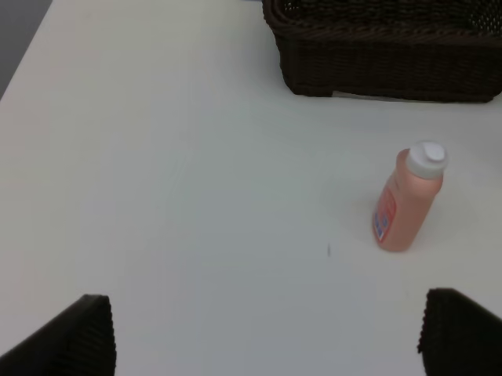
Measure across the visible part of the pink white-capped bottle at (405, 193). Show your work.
Physical span ≈ 3.8 cm
Opposite edges: (385, 185), (431, 205)
Apparent span = sqrt((431 - 385)^2 + (205 - 185)^2) = 50 px
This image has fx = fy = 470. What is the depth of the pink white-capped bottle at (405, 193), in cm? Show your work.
Depth = focal length * physical span / apparent span = 470 * 3.8 / 50 = 35.7 cm
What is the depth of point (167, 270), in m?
0.398
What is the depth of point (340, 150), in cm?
48.6
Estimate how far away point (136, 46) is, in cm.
58.1
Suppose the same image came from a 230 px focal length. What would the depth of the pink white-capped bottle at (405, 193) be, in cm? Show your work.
Depth = focal length * physical span / apparent span = 230 * 3.8 / 50 = 17.5 cm
